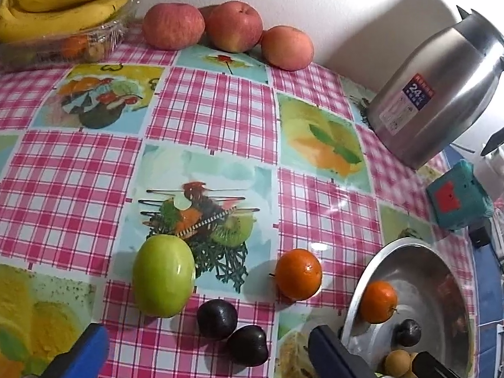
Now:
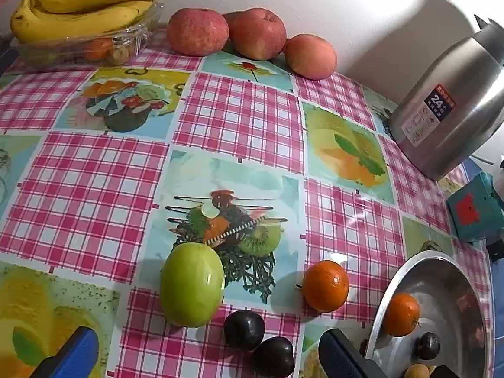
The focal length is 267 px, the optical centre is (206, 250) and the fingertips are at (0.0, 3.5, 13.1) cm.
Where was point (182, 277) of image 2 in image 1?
[153, 269]
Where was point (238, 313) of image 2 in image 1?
[210, 302]
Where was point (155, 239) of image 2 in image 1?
[128, 232]
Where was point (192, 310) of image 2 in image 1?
[162, 300]
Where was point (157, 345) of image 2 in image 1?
[133, 336]
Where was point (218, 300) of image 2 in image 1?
[189, 290]
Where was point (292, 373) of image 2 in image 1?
[267, 360]
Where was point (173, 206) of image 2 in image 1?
[146, 200]
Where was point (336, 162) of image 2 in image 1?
[310, 151]
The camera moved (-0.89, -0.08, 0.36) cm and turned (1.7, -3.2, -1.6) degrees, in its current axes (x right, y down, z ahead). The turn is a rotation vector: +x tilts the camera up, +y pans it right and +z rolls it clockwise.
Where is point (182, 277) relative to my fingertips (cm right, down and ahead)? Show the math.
Same point in image 1: (153, 269)
Lens distortion: too large to triangulate
Depth: about 14.6 cm
Right of the camera = (x - centre x) * depth / focal length = (182 - 206) * 14.6 / 267 = -1.3 cm
Down from the camera = (y - centre y) * depth / focal length = (277 - 250) * 14.6 / 267 = 1.5 cm
From the fingertips = (right, down, depth) - fingertips = (-1.3, 1.5, 14.6) - (0.0, 3.5, 13.1) = (-1.3, -2.0, 1.5) cm
Is that point where the fingertips would close? no
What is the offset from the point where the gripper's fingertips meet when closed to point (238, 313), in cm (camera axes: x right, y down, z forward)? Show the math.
Same point in image 1: (210, 302)
Lens distortion: small
Without the rotation = (210, 302) rotated by (-1.7, 3.2, 1.6) degrees = (223, 311)
Shift in x = 223 - 238 = -15 px
Pixels from centre = 223 - 206 = 17 px
Depth = (focal length * move right - pixels from centre * move ahead) / shift = (267 * (-0.89) - 17 * 0.36) / (-15) = (-237.63 - 6.12) / (-15) = -243.75 / (-15) = 16.2 cm
Right of the camera = (x - centre x) * depth / focal length = (238 - 206) * 16.2 / 267 = 1.9 cm
Down from the camera = (y - centre y) * depth / focal length = (313 - 250) * 16.2 / 267 = 3.8 cm
From the fingertips = (right, down, depth) - fingertips = (1.9, 3.8, 16.2) - (0.0, 3.5, 13.1) = (1.9, 0.3, 3.1) cm
Is that point where the fingertips would close? no
